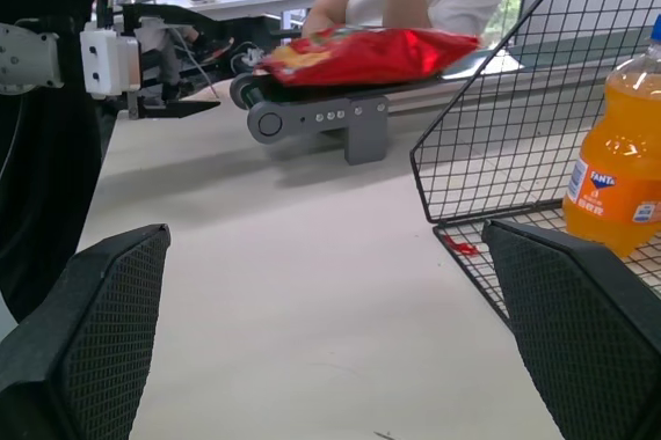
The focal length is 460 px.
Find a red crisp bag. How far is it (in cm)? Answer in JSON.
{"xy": [342, 56], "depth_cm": 43.1}
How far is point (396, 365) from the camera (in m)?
0.26
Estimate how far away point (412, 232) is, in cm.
36.8
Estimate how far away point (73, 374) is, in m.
0.06
